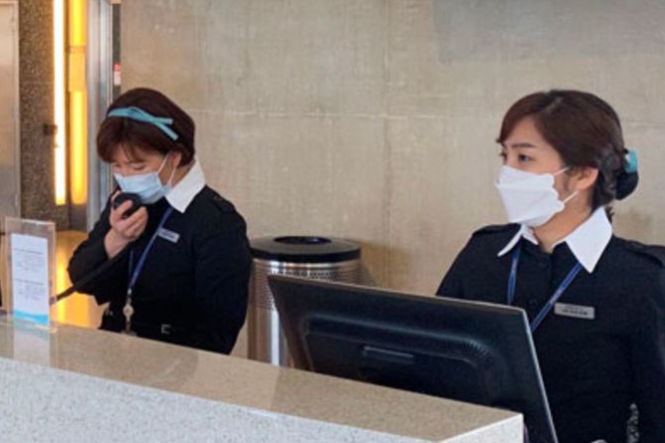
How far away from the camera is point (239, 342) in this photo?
6.19 metres

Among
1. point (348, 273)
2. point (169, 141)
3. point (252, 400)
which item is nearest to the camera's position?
point (252, 400)

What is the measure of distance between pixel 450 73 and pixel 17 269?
3399 mm

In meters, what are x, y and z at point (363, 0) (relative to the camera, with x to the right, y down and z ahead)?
(0.12, -0.87, 5.62)

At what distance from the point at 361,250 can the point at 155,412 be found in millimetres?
4030

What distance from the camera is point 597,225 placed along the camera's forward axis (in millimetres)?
2484

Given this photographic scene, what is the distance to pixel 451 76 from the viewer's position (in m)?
5.32

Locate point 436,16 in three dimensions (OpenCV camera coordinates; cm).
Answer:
(39, -77, 535)

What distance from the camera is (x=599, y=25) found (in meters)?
4.86

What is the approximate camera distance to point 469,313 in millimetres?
1785

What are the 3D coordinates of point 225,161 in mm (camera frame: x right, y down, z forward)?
(-467, -260, 6194)

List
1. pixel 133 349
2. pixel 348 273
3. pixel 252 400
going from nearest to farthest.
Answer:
pixel 252 400, pixel 133 349, pixel 348 273

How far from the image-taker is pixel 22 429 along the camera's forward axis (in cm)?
181

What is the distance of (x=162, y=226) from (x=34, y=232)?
4.28 ft

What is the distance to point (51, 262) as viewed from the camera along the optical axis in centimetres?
205

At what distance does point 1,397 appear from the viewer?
5.99 ft

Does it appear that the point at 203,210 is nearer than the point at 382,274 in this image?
Yes

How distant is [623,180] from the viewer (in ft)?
8.51

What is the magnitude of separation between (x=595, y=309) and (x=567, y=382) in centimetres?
13

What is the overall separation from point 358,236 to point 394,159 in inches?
14.4

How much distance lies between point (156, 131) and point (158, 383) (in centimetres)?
167

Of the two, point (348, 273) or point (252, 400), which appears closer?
point (252, 400)

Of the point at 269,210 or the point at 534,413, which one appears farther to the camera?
the point at 269,210
